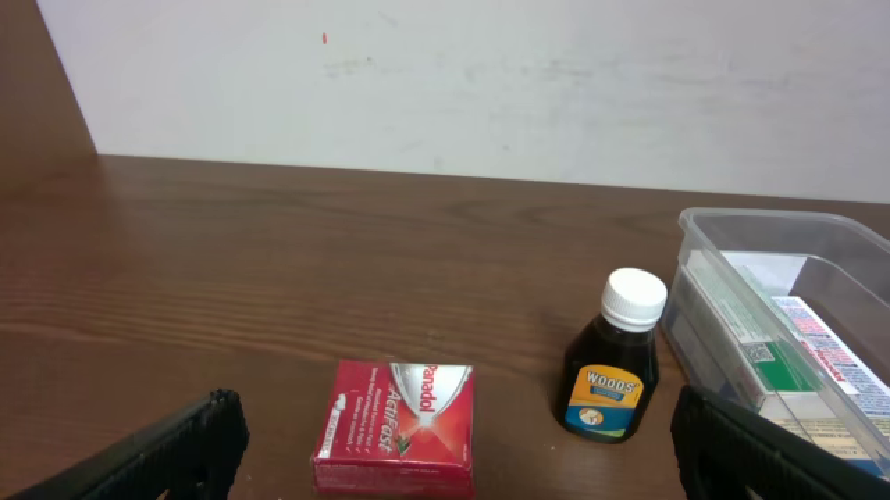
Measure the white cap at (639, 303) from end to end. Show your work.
Real size: about 2.9 cm
Edges: (605, 290), (661, 311)
Size in the image = sqrt((661 - 605)^2 + (311 - 290)^2) = 60 px
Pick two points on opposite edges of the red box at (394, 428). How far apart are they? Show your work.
Real size: about 8.0 cm
Edges: (325, 426), (471, 431)
Size in the image = sqrt((471 - 325)^2 + (431 - 426)^2) = 146 px
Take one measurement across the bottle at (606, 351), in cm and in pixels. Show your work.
Real size: about 4.6 cm
Edges: (575, 341), (657, 368)
Size in the image = sqrt((657 - 575)^2 + (368 - 341)^2) = 86 px
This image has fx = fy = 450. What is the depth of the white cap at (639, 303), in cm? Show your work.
Depth = focal length * real size / size in the image = 450 * 2.9 / 60 = 21.8 cm
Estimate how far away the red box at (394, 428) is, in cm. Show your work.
Depth = focal length * real size / size in the image = 450 * 8.0 / 146 = 24.7 cm
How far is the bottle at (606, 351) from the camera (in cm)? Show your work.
Depth = focal length * real size / size in the image = 450 * 4.6 / 86 = 24.1 cm
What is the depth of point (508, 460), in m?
0.27
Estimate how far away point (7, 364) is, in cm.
31.8
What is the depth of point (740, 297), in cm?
27.6
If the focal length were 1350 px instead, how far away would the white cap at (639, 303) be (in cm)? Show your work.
Depth = focal length * real size / size in the image = 1350 * 2.9 / 60 = 65.2 cm
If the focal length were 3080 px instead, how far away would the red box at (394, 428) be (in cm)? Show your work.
Depth = focal length * real size / size in the image = 3080 * 8.0 / 146 = 168.8 cm
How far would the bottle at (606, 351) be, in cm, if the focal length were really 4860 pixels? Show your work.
Depth = focal length * real size / size in the image = 4860 * 4.6 / 86 = 260.0 cm
